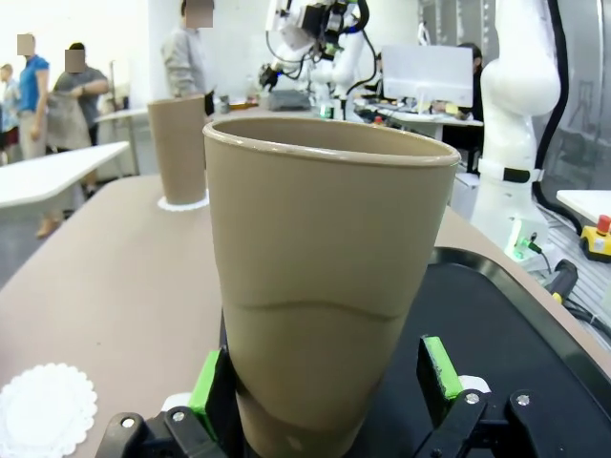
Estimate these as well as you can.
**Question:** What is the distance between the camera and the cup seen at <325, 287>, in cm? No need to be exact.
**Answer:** 8 cm

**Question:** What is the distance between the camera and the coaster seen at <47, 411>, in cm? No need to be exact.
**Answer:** 17 cm

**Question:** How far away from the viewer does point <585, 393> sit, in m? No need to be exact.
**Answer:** 0.17 m

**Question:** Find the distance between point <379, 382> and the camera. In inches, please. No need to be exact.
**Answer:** 5 in

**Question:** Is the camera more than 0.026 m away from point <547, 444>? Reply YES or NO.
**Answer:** YES

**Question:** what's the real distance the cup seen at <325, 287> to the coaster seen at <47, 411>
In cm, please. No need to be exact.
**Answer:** 23 cm

